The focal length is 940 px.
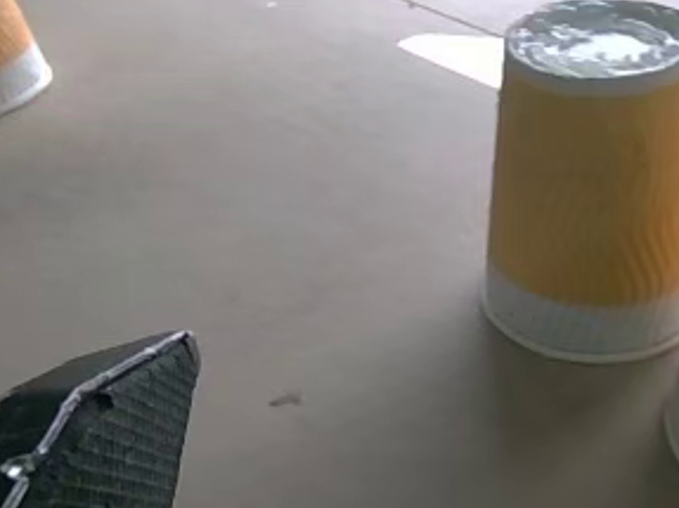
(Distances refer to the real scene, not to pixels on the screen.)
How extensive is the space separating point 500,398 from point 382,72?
215 millimetres

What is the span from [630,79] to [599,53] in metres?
0.013

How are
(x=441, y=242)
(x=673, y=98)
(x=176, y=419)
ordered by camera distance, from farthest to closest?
(x=441, y=242) > (x=673, y=98) > (x=176, y=419)

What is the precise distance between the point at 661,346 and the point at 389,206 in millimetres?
118

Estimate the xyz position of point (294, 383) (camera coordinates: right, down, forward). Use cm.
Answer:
(-1.3, 3.8, 27.8)

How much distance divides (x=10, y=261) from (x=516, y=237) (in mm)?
187

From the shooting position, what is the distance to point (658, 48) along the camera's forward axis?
0.236m

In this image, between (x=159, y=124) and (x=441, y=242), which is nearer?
(x=441, y=242)

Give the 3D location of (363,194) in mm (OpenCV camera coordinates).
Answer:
(9, -22, 353)

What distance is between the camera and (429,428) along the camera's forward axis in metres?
0.255

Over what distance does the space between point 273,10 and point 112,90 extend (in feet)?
0.347

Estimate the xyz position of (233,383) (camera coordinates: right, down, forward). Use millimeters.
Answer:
(-31, 38, 282)

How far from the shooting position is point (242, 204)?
0.360m

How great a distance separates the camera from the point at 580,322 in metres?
0.264

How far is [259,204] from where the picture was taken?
0.358 metres

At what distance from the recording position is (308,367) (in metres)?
0.283

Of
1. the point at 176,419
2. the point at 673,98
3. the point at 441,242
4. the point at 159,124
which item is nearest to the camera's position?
the point at 176,419

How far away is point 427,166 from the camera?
0.362 meters

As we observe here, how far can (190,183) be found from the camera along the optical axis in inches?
14.83

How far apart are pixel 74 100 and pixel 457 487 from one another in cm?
29.2

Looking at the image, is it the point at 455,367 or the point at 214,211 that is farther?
the point at 214,211

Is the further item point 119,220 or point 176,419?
point 119,220

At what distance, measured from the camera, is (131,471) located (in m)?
0.086
